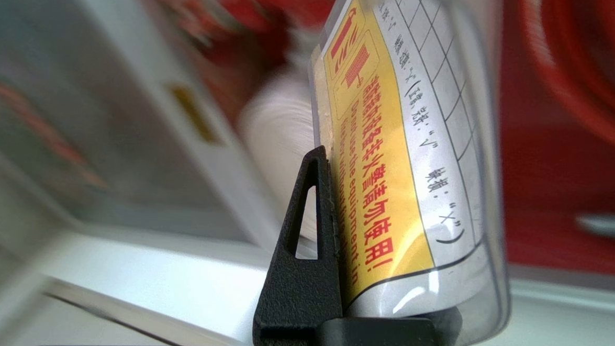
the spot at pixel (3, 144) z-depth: 26.4 inches
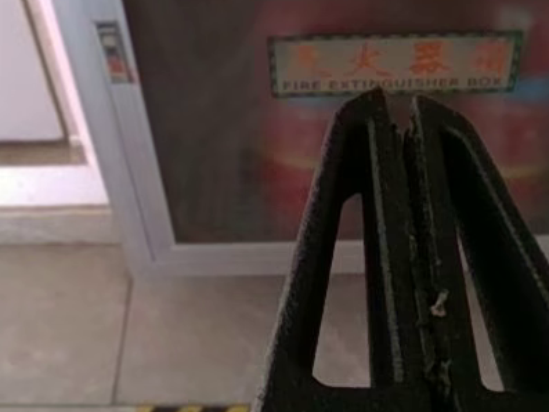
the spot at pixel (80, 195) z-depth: 58.5 inches
